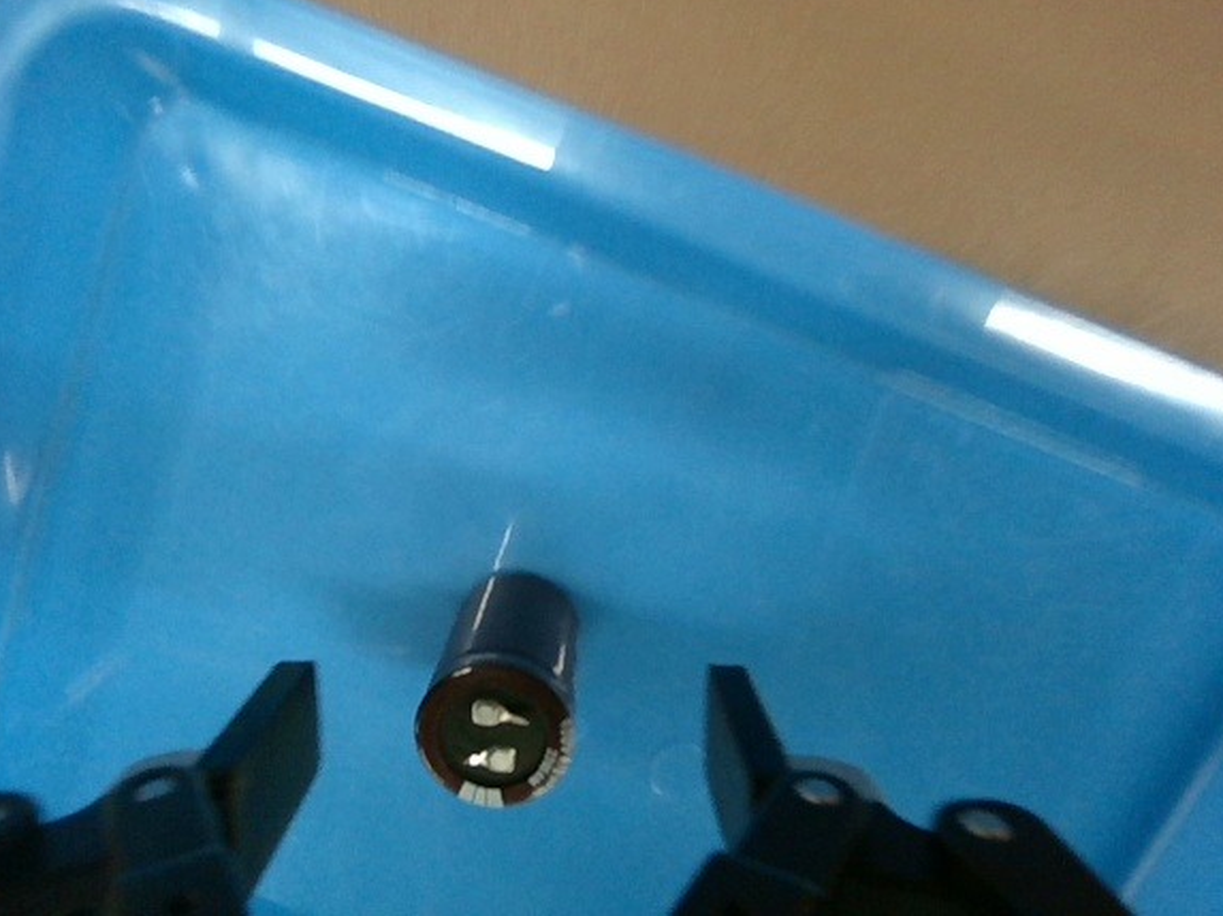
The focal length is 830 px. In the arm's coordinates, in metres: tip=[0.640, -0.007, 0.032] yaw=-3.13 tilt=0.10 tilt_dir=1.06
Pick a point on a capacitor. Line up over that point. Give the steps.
Capacitor: pixel (496, 714)
Spot straight below the gripper: (509, 725)
Gap right in the picture ≈ -0.001 m
Gap up in the picture ≈ 0.008 m
Picture right, in the arm's axes = (cos(yaw), sin(yaw)) = (cos(-3.13), sin(-3.13)) = (-1.000, -0.012)
Picture up, in the arm's axes = (-sin(yaw), cos(yaw)) = (0.012, -1.000)
Move = gap right × picture right + gap up × picture up = -0.001 × (-1.000, -0.012) + 0.008 × (0.012, -1.000) = (0.001, -0.008) m
Target = tip + move = (0.640, -0.007) + (0.001, -0.008) = (0.641, -0.015) m
Length of the move = √(0.001² + (-0.008)²) = 0.008 m
Lined up to begin with (within 0.02 m)? 0.008 < 0.02, so yes
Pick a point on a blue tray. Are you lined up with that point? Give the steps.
Blue tray: pixel (282, 317)
Spot straight below the gripper: (509, 725)
Gap right in the picture ≈ -0.053 m
Gap up in the picture ≈ 0.080 m
Picture right, in the arm's axes = (cos(yaw), sin(yaw)) = (cos(-3.13), sin(-3.13)) = (-1.000, -0.012)
Picture up, in the arm's axes = (-sin(yaw), cos(yaw)) = (0.012, -1.000)
Move = gap right × picture right + gap up × picture up = -0.053 × (-1.000, -0.012) + 0.080 × (0.012, -1.000) = (0.054, -0.079) m
Target = tip + move = (0.640, -0.007) + (0.054, -0.079) = (0.694, -0.086) m
Length of the move = √(0.054² + (-0.079)²) = 0.096 m
Lined up (within 0.02 m)? 0.096 ≥ 0.02, so no
